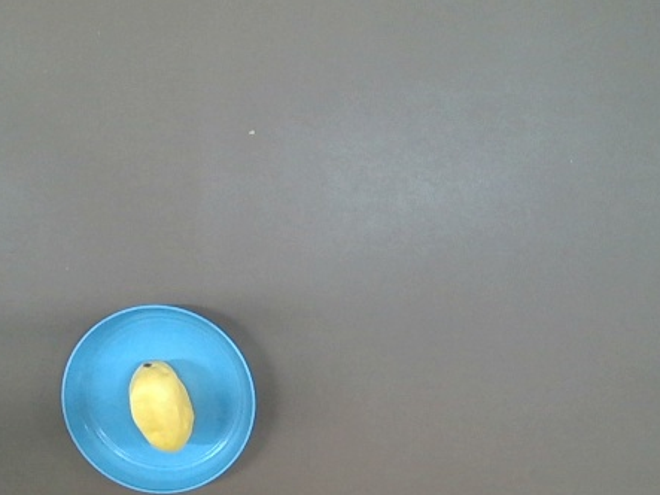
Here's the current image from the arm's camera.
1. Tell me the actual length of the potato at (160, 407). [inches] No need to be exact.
3in
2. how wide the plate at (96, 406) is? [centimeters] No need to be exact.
20cm
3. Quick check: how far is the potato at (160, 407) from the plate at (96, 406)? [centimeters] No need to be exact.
10cm
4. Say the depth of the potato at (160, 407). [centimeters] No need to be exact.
54cm
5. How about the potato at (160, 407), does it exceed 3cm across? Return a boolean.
true
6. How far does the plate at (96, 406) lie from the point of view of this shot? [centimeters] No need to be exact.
60cm
